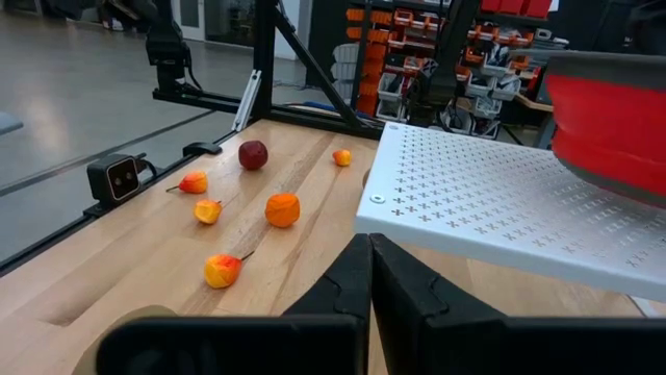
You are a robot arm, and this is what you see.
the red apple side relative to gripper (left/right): Left
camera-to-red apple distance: 0.527 m
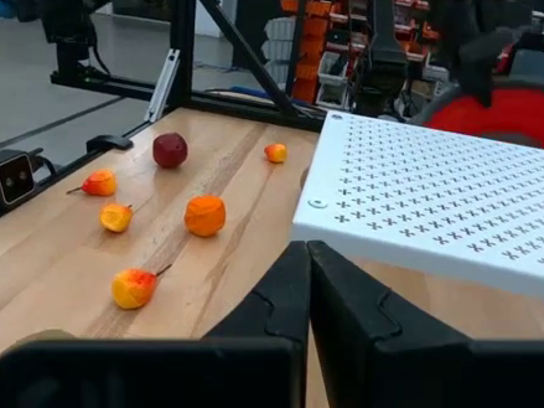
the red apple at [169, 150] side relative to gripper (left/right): Left
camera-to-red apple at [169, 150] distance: 0.527 m
